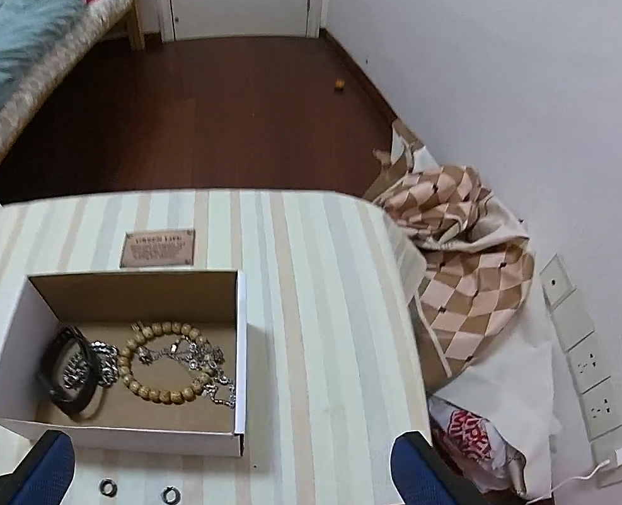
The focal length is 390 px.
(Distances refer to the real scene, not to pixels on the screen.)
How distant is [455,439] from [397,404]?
1.271 ft

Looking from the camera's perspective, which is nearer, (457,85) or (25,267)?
(25,267)

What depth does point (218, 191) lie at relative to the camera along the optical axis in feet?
1.429

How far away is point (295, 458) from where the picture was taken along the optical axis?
0.259 metres

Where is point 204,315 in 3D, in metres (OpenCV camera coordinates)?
(-0.088, 0.052, 0.311)

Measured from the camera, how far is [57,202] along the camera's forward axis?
0.401 m

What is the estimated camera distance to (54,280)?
10.11 inches

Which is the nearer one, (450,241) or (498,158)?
(450,241)

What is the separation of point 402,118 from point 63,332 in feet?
4.455

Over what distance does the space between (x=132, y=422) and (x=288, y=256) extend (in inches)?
8.39

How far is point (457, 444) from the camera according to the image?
579 mm

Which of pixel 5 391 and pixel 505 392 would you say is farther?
pixel 505 392

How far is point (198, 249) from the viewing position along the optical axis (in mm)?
377

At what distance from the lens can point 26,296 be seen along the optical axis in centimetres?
24.4

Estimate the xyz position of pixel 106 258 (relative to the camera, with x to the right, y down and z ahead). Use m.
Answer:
(-0.203, 0.001, 0.354)

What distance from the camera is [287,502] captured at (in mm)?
236

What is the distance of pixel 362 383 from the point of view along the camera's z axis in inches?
12.11

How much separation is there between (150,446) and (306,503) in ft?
0.394

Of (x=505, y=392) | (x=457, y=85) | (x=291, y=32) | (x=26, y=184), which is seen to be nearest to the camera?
(x=505, y=392)

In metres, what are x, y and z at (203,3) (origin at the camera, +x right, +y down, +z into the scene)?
(-0.521, -1.492, 1.880)

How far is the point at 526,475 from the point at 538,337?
11.06 inches

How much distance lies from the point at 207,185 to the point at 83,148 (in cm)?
54.3

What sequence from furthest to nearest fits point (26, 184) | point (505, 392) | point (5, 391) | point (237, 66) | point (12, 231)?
point (237, 66) > point (26, 184) > point (505, 392) > point (12, 231) > point (5, 391)
